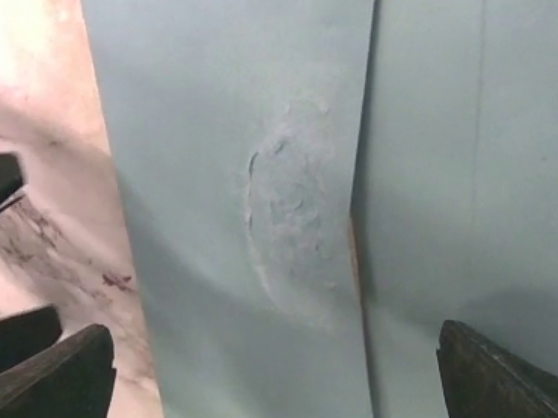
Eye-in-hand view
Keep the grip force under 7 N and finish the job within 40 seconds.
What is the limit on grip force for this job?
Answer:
Under 7 N
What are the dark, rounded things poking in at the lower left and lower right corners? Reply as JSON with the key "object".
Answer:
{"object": "gripper fingertips"}
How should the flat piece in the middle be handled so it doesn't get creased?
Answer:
Grip it lightly, without bending it
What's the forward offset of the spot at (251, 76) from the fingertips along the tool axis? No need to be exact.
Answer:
~5 cm
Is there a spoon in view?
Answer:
No, there isn't
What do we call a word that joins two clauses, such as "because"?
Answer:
A word that joins two clauses is called a conjunction.
